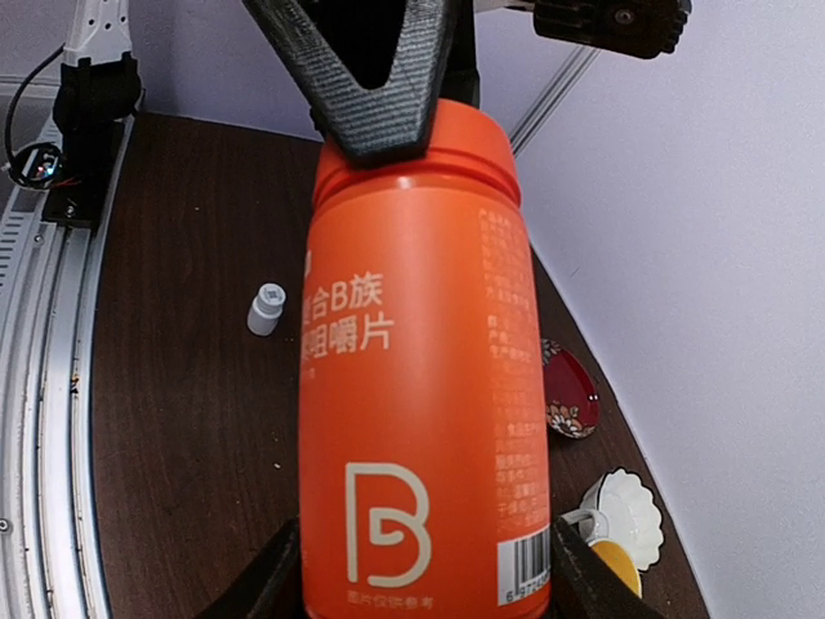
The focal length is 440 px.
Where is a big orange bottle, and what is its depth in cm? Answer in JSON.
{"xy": [426, 489], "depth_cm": 6.5}
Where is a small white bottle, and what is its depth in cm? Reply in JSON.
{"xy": [267, 303], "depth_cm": 37.9}
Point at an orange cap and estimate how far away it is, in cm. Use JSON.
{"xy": [468, 145], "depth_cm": 8.5}
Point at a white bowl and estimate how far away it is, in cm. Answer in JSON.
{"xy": [620, 495], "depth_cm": 49.0}
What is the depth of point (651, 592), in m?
0.441
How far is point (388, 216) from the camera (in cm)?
7.9
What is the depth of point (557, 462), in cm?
50.8
